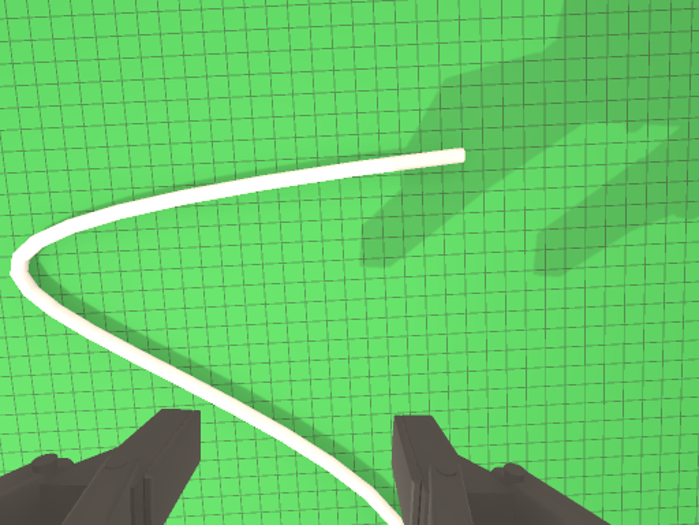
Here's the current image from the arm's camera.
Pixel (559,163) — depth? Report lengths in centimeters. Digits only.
16.5
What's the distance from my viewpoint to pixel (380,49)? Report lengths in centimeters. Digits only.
16.0
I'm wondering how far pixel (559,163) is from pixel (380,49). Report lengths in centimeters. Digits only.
8.7
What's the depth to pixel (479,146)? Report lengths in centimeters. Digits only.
16.4
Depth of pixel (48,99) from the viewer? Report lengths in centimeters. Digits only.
16.1
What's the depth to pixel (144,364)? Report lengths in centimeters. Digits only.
16.5
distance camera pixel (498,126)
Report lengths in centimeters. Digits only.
16.4
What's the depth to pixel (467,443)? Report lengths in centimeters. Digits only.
17.6
